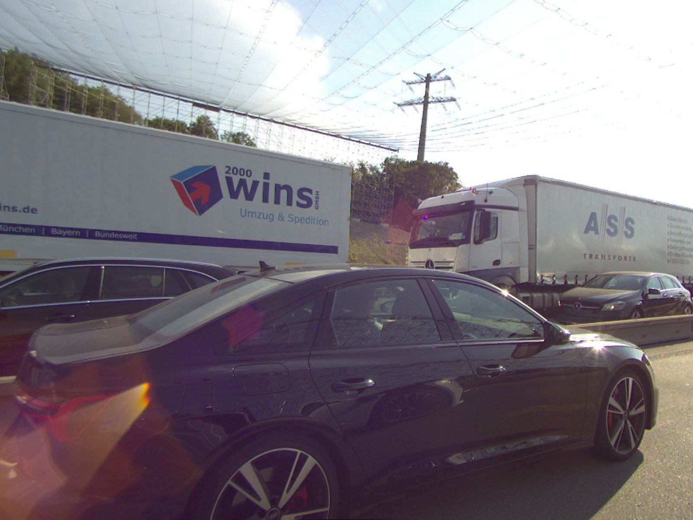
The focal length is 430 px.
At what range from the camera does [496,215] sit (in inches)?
455

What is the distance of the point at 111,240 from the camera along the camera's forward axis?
7129mm

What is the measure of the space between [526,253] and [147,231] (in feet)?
32.8

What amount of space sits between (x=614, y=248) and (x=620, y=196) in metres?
1.86

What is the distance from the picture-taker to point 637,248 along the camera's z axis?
1570 centimetres

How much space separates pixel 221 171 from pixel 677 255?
61.3 ft

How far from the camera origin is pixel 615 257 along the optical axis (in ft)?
48.3

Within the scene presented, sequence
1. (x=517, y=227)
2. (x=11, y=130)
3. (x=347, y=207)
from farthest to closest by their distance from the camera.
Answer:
1. (x=517, y=227)
2. (x=347, y=207)
3. (x=11, y=130)

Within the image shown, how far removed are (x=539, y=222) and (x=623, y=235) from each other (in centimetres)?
492

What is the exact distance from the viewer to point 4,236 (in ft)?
21.1

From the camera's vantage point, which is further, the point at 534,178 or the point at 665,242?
the point at 665,242

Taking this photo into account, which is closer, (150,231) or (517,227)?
(150,231)

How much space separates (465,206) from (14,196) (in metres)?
9.36

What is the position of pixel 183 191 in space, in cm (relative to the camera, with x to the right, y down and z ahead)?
(-295, -119, 774)

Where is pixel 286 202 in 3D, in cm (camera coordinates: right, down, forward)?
(-125, -114, 879)

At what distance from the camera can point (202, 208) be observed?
7.90 metres

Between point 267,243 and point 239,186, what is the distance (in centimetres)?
121

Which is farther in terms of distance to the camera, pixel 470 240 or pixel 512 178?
pixel 512 178

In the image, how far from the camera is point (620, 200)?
1508 centimetres

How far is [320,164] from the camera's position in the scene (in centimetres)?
920

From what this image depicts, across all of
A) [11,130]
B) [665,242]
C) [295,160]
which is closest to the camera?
[11,130]

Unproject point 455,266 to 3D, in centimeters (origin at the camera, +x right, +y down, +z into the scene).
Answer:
(280, 15, 1095)

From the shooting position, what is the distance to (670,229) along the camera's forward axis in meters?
17.2
